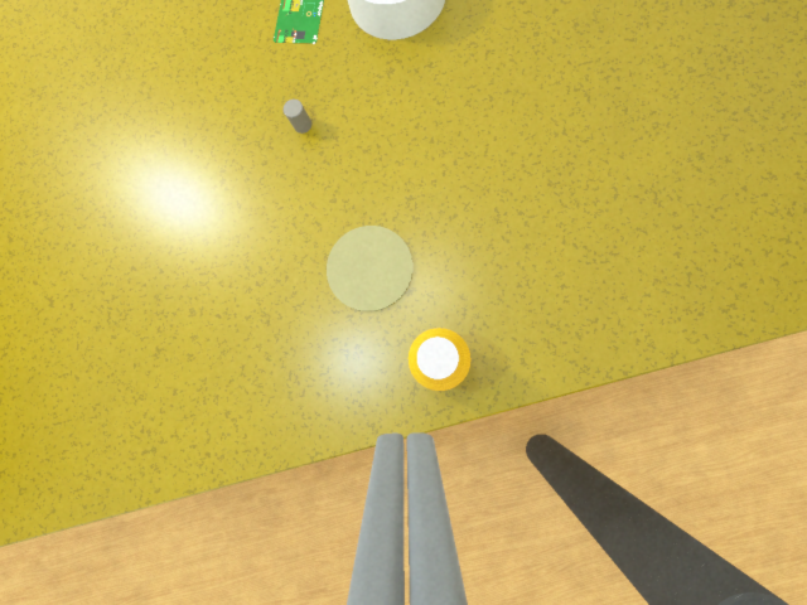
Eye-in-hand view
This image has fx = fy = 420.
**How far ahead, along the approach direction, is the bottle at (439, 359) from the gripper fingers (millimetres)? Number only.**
196

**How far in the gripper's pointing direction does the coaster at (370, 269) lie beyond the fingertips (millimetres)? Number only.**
345

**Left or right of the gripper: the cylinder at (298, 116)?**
left

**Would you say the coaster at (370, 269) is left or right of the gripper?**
left

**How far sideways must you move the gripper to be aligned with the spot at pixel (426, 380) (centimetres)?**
1.8 to the right

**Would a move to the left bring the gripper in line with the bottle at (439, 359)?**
No.

